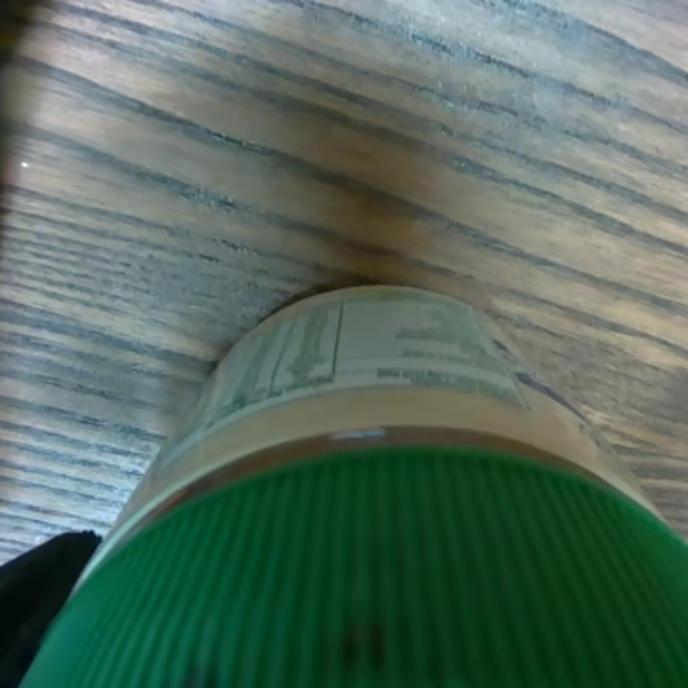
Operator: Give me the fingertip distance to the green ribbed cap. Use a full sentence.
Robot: Measured at the fingertips, my distance to the green ribbed cap is 1.8 inches.
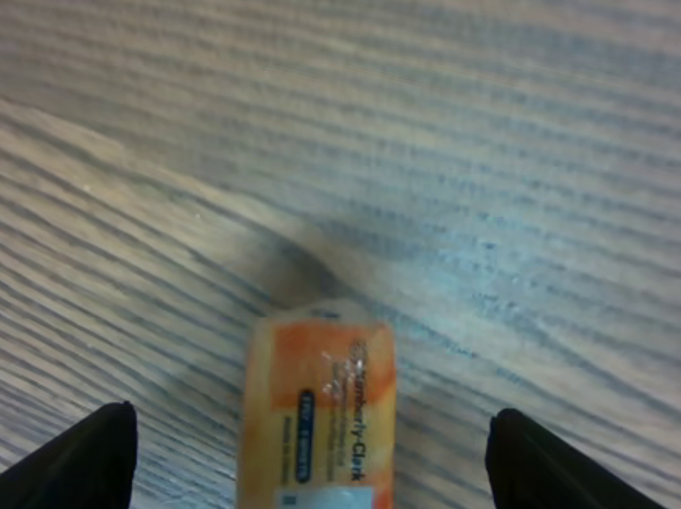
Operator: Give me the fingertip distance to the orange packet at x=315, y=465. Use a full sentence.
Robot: Measured at the fingertips, my distance to the orange packet is 0.5 inches.
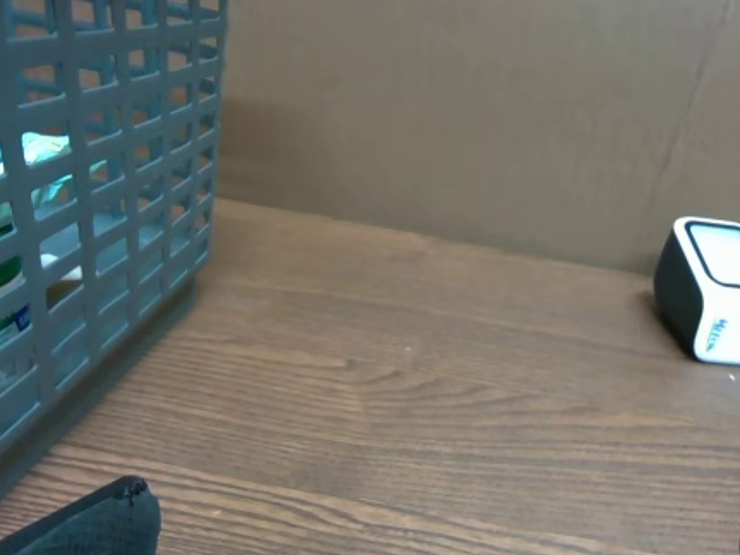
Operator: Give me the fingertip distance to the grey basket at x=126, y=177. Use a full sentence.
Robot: Measured at the fingertips, my distance to the grey basket is 10.4 inches.
